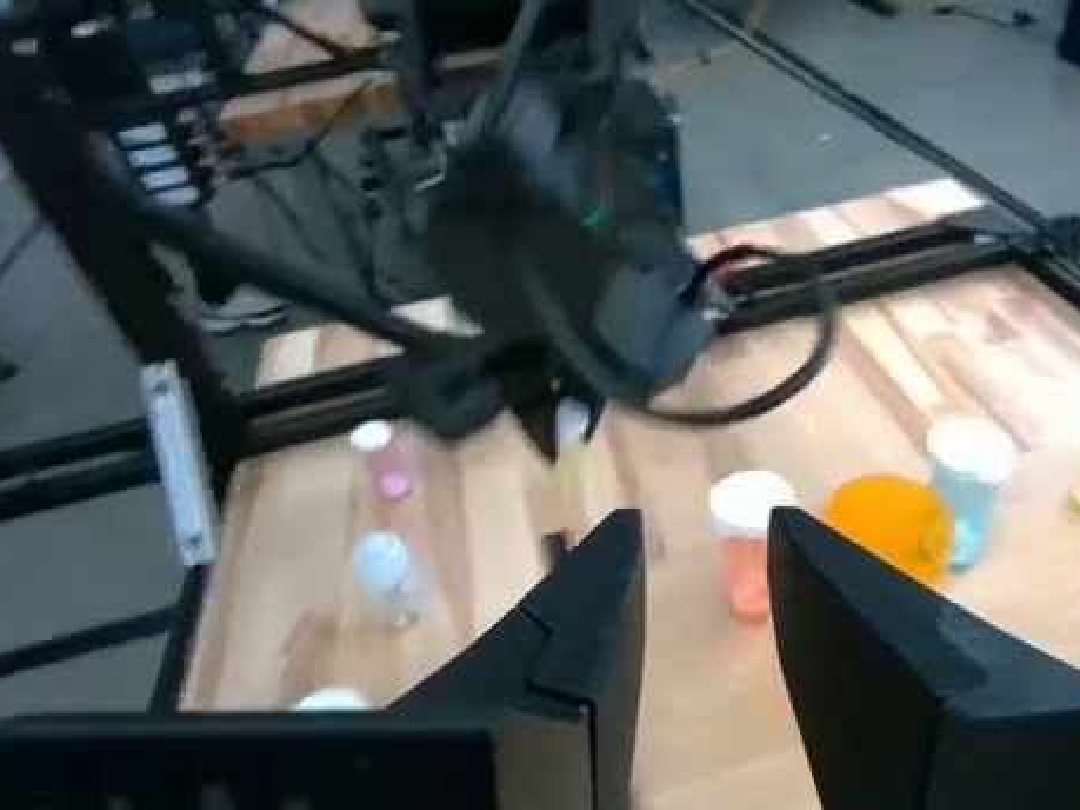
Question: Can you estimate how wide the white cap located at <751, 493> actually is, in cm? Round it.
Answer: 3 centimetres

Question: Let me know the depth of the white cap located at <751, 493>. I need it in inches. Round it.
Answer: 11 inches

